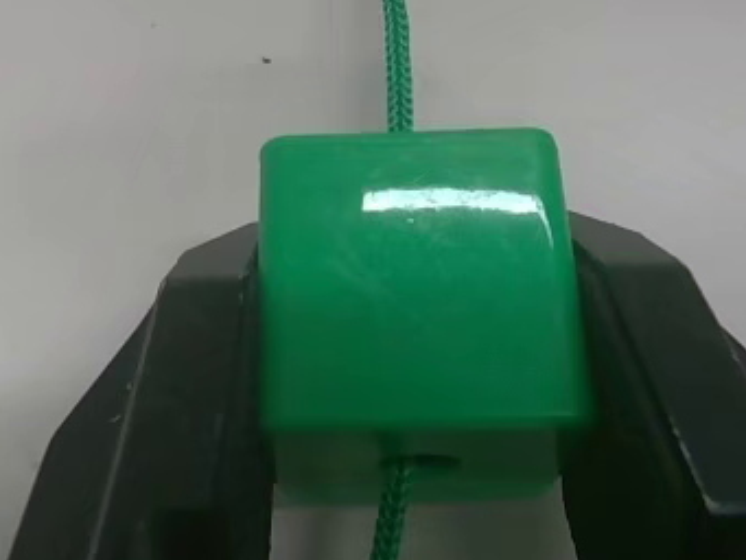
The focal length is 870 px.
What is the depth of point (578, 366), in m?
0.071
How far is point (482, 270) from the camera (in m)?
0.075
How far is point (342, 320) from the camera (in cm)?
7.4
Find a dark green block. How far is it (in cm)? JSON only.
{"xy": [423, 300], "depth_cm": 7.4}
